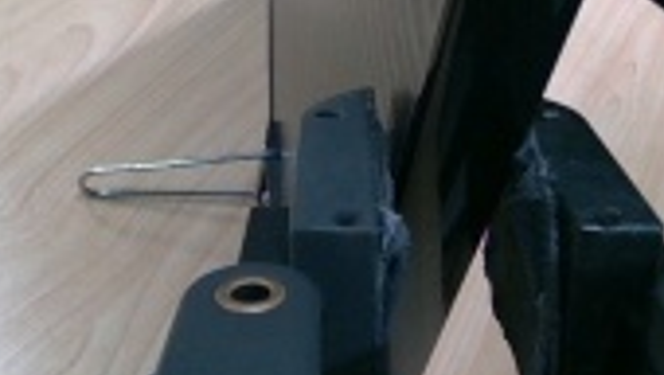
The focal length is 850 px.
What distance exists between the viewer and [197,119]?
357 millimetres

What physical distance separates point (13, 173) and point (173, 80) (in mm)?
86

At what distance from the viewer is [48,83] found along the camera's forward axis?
1.097ft

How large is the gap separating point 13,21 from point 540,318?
0.316m

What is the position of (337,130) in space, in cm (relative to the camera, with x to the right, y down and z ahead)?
(0.1, -0.7, 10.1)

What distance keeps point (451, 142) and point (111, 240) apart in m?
0.240

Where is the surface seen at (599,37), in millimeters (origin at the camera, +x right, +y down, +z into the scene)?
(176, -99, 549)

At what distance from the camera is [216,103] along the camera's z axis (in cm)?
36.6

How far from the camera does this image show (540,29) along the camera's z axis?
2.98 inches

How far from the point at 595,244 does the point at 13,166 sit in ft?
0.887

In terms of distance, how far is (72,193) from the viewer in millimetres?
310

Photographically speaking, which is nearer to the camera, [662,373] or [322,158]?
[662,373]

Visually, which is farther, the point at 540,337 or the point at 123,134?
the point at 123,134

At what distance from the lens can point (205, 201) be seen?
33.3 cm

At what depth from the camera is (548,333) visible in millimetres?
79

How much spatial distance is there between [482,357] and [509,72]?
0.284 meters

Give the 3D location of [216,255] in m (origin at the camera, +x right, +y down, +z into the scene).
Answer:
(-0.043, 0.025, 0.321)

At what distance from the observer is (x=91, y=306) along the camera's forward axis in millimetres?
287

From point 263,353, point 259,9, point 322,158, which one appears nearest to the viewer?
point 263,353

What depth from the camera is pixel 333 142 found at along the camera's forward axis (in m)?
0.098

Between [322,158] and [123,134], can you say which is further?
[123,134]

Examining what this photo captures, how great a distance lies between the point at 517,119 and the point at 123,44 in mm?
307

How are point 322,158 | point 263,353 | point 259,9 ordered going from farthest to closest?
1. point 259,9
2. point 322,158
3. point 263,353
